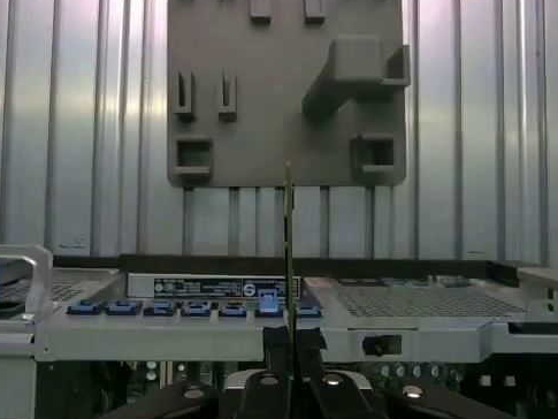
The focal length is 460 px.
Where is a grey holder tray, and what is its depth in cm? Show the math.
Pixel: (289, 55)
Edges: (168, 59), (407, 59)
Apparent size = 407 - 168 = 239 px
Physical size ~ 20.0 cm
Depth = focal length * physical size / apparent size = 460 * 20.0 / 239 = 38.5 cm
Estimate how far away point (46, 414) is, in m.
0.237
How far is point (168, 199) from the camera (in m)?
0.396
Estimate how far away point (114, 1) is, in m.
0.404
